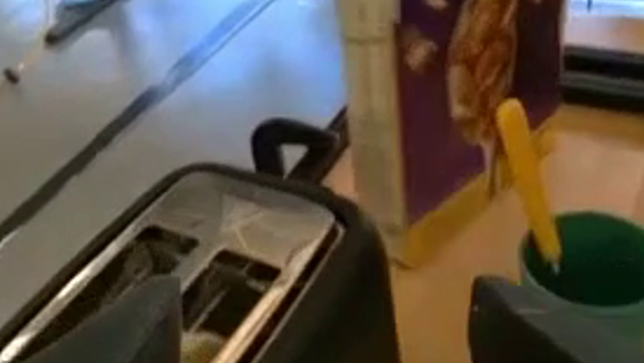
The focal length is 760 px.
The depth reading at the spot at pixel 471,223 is 611 millimetres.
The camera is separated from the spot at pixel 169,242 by 365 millimetres.
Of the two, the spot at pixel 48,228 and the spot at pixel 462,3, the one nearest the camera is the spot at pixel 462,3.
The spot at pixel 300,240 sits 357 millimetres from the camera.
